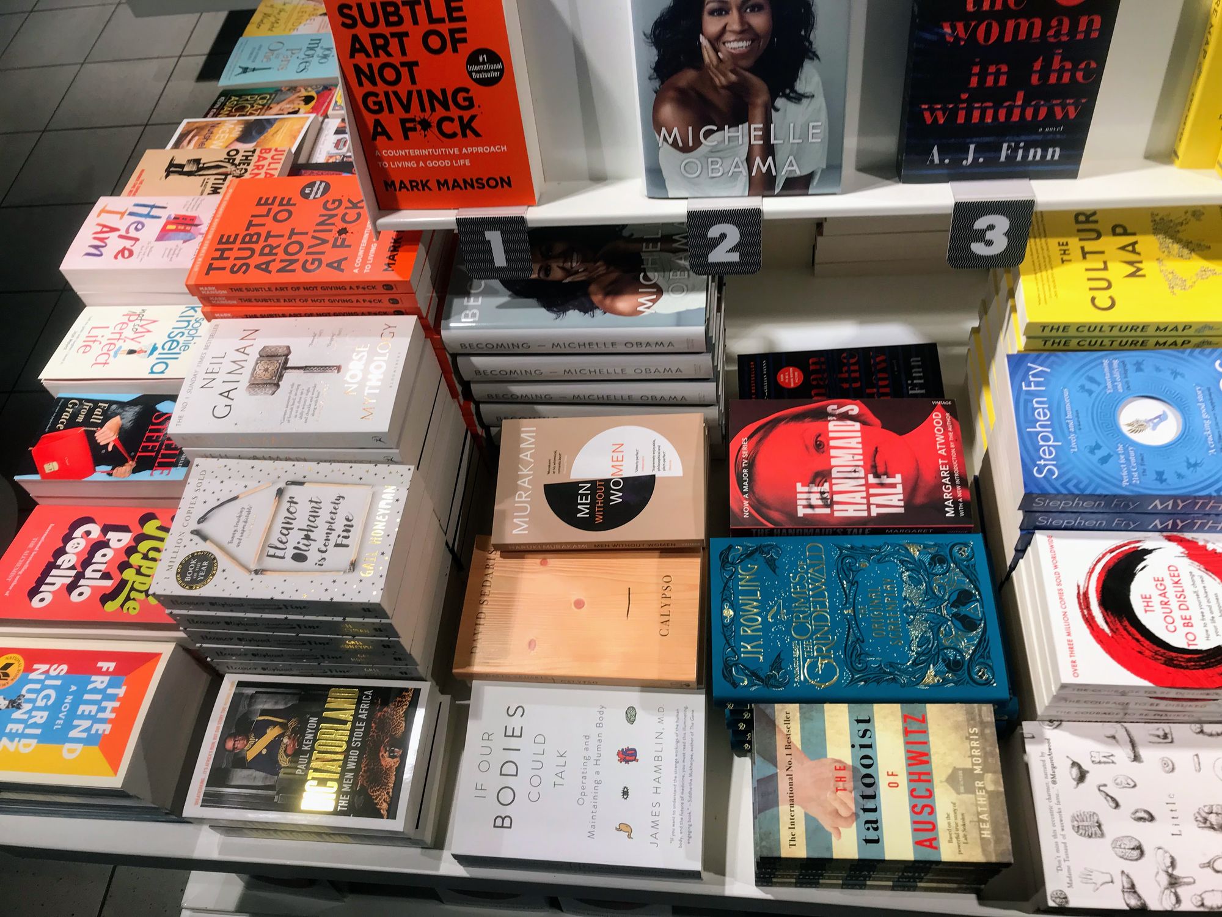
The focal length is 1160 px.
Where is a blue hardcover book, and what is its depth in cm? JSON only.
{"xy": [854, 620], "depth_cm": 88.3}
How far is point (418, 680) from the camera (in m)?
0.930
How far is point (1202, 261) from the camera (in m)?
0.856
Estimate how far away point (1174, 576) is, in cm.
82.3
